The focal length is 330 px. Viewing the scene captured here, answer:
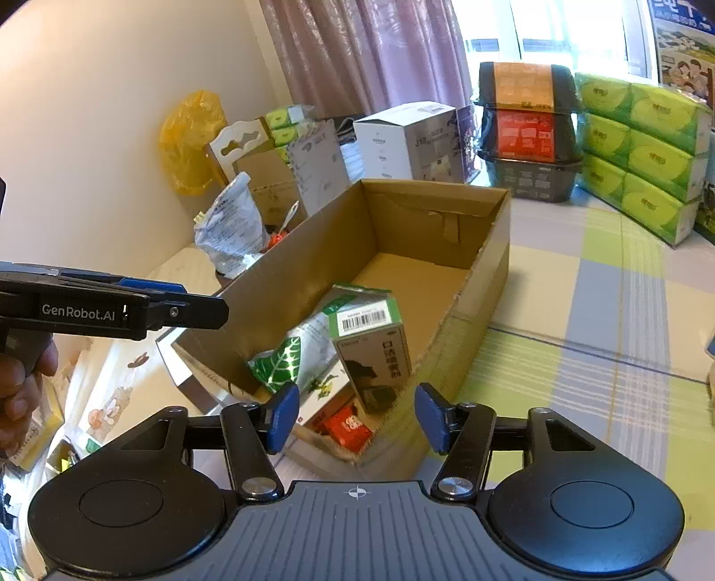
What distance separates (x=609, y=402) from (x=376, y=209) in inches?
15.41

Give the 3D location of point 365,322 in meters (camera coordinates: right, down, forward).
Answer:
(0.007, 0.010, 0.256)

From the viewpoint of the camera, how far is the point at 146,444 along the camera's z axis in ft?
0.22

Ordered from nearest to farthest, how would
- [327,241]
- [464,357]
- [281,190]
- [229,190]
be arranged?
[464,357] < [327,241] < [229,190] < [281,190]

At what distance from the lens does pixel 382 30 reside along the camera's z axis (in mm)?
1131

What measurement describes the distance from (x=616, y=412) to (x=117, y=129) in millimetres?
1776

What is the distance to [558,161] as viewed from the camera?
0.46 metres

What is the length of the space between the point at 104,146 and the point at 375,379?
5.027 ft

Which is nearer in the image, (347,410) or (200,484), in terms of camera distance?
(200,484)

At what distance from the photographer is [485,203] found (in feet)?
1.19

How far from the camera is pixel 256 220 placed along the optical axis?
1.12 m

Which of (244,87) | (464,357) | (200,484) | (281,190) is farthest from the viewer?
(244,87)

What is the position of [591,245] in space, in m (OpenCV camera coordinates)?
(0.370, -0.099, 0.423)

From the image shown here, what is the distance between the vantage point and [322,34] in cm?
129.2

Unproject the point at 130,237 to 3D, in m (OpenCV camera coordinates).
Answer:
(-1.036, -0.326, 1.260)

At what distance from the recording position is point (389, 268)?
19.42 inches

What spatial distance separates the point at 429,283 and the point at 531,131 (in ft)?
1.08

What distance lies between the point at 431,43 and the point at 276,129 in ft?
2.64

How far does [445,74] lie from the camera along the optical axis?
1.20 meters

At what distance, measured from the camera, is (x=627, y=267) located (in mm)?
369

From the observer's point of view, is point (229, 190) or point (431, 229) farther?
point (229, 190)

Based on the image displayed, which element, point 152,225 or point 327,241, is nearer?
point 327,241
